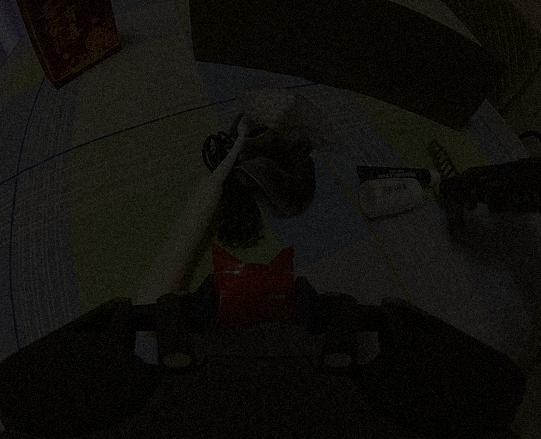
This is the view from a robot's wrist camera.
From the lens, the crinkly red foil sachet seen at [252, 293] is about 0.133 m away.
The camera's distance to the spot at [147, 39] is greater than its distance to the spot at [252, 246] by 0.109 m.
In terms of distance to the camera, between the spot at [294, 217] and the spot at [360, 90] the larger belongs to the spot at [360, 90].
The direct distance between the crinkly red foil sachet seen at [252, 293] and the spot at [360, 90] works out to 0.251 m.
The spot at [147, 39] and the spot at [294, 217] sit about 0.327 m from each other.
